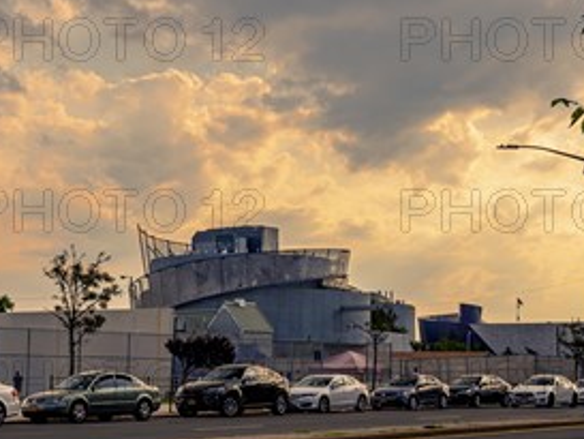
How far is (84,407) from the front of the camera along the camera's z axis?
106ft

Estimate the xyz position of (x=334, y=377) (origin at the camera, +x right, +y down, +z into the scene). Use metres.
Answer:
(1.69, 6.34, 42.56)

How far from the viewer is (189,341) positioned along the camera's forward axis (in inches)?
2224

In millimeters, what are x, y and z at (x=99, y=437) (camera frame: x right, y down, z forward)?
(-4382, 4980, 23730)

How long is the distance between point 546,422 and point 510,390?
22.5 m

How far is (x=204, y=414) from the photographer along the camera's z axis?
129 feet

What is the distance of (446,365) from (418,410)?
3021 cm

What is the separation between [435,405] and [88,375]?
2049 centimetres

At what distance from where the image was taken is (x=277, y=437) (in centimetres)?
2160

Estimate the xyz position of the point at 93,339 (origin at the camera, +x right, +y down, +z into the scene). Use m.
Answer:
(-10.40, 6.27, 54.64)

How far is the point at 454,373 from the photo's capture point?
7946cm

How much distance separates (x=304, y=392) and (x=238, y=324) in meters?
37.2

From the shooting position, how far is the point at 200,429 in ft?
90.8

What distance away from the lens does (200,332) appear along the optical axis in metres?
67.2

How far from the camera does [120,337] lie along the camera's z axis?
187 feet

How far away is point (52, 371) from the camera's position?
4903 cm
